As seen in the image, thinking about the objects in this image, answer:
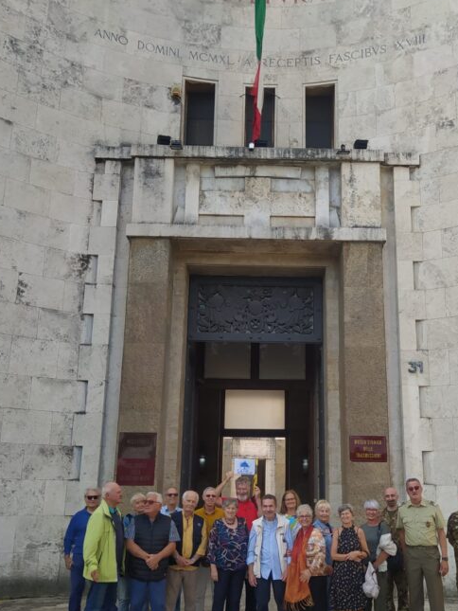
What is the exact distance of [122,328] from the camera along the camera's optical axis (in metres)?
10.9

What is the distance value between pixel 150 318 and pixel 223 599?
506cm

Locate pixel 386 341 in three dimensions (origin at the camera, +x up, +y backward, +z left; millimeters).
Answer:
(-630, -10639, -2758)

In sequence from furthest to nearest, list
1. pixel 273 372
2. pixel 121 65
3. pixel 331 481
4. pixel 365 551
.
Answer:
pixel 273 372
pixel 121 65
pixel 331 481
pixel 365 551

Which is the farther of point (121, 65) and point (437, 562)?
point (121, 65)

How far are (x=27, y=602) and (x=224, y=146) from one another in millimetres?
8353

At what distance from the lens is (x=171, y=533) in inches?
269

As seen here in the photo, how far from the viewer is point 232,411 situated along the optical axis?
18489 mm

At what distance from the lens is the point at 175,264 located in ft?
38.1

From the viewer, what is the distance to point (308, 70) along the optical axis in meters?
12.7

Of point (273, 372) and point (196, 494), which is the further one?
point (273, 372)

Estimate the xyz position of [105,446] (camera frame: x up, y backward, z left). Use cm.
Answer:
(-237, -1035, 206)

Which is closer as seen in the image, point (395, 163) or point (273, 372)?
point (395, 163)

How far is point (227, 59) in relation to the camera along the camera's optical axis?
12.9 metres

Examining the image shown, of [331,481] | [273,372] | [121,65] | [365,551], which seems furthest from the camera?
[273,372]

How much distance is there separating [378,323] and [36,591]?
7.00 metres

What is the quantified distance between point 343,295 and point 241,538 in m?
5.16

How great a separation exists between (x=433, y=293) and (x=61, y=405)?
6651 millimetres

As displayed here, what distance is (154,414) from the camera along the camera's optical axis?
33.5 feet

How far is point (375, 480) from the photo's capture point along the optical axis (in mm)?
9774

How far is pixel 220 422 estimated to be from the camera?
17870 mm

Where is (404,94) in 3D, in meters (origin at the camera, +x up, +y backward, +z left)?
(4.02, -11.83, -3.36)

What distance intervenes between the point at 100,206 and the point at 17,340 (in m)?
2.87
